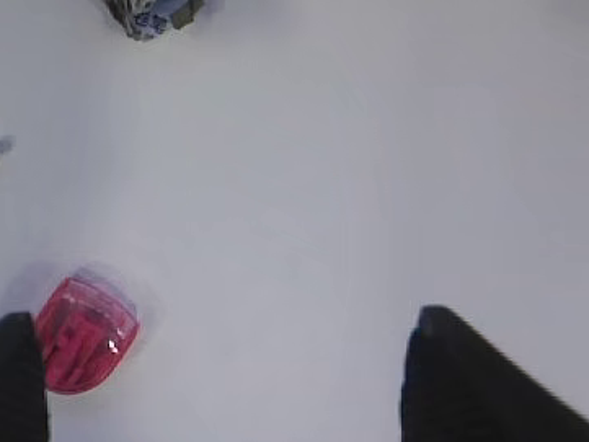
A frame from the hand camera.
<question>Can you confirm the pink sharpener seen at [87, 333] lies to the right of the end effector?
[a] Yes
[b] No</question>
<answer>[b] No</answer>
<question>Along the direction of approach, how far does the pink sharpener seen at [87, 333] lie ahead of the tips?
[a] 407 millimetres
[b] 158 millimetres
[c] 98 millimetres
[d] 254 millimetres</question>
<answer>[b] 158 millimetres</answer>
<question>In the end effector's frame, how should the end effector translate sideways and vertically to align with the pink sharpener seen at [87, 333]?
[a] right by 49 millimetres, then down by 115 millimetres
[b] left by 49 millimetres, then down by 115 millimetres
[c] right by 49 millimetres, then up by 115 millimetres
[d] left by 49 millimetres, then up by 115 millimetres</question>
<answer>[b] left by 49 millimetres, then down by 115 millimetres</answer>
